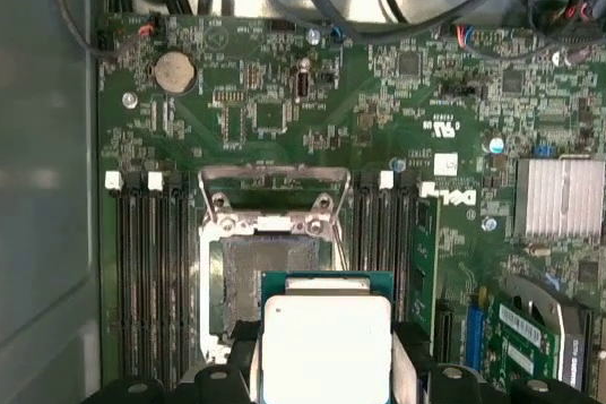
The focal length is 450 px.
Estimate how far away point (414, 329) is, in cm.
13.9
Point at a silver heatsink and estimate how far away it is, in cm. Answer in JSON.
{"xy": [560, 197], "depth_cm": 24.1}
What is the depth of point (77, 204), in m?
0.216
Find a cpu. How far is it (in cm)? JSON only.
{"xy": [326, 347], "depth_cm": 14.2}
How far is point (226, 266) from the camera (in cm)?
24.0
